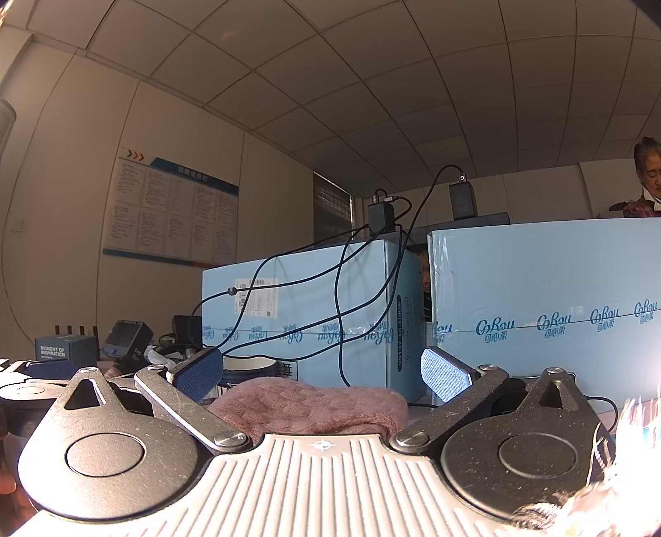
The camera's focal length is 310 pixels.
I need to know which is nearer the camera, the spot at pixel [95, 236] or the pink garment at [314, 403]. the pink garment at [314, 403]
please estimate depth for the spot at pixel [104, 250] 1.56 meters
From where this photo was taken, how far away is the spot at pixel [509, 121]? 2.26 meters
